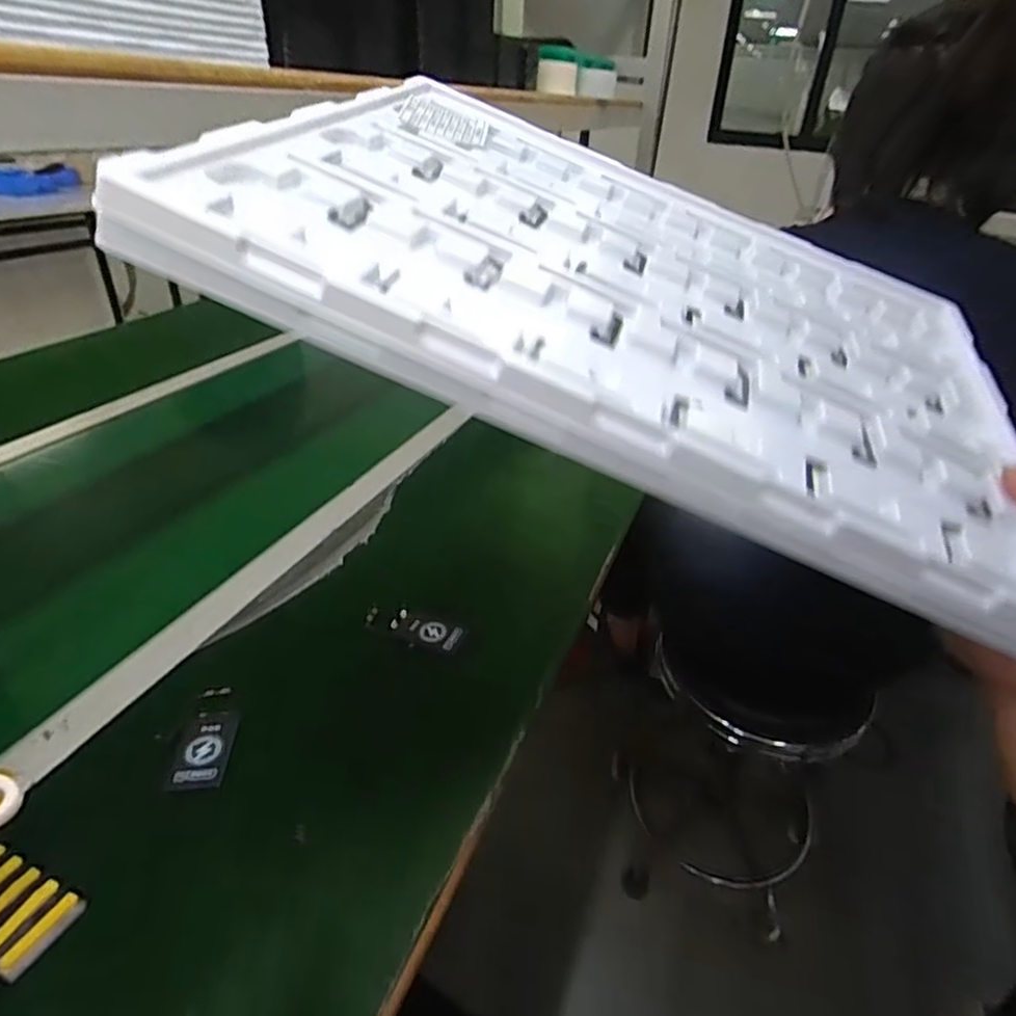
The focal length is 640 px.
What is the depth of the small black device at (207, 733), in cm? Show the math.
Edges: (222, 687), (191, 791)
Real size ≈ 8.0 cm
Apparent size = √((222 − 191)² + (791 − 687)²) = 109 px
Distance = focal length × real size ÷ apparent size = 640 × 8.0 ÷ 109 = 47.0 cm
